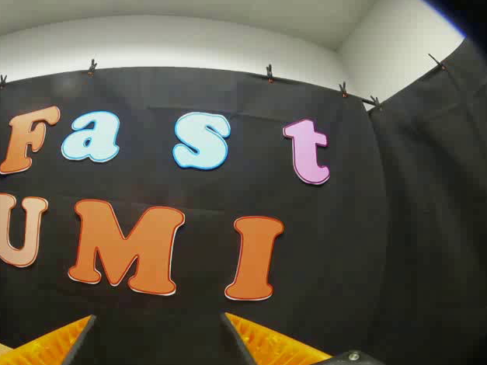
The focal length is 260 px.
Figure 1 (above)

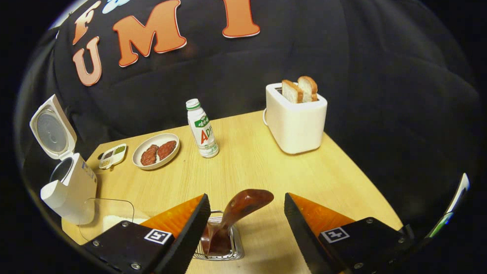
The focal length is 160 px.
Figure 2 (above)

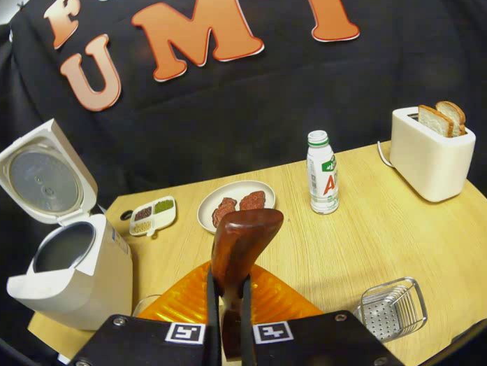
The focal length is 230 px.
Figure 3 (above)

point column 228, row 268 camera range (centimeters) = 10.1
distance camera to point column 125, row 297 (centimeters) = 33.6
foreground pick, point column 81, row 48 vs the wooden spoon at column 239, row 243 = wooden spoon at column 239, row 243
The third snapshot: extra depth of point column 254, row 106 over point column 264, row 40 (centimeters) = 14.2
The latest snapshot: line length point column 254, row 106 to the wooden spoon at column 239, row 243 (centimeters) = 64.9
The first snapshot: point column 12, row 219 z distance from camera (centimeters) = 58.9
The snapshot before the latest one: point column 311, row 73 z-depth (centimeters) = 66.4
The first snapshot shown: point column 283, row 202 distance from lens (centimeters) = 83.7
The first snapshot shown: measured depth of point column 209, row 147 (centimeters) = 83.0
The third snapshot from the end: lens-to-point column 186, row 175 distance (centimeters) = 78.4
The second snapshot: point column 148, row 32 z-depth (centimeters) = 44.5
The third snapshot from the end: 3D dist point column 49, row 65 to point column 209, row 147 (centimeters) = 100.0
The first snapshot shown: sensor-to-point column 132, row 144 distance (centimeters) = 77.0
